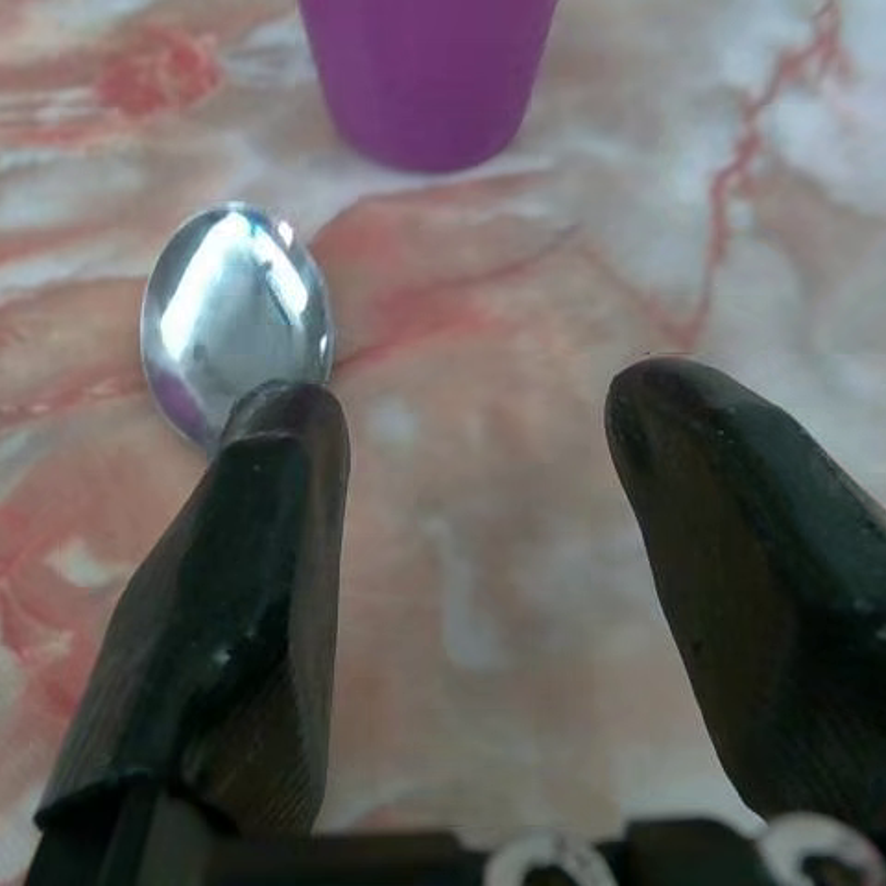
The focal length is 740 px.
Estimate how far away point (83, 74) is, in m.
0.23
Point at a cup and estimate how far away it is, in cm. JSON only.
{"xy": [425, 76], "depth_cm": 16.2}
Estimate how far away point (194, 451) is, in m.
0.16
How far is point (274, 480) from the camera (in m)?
0.07
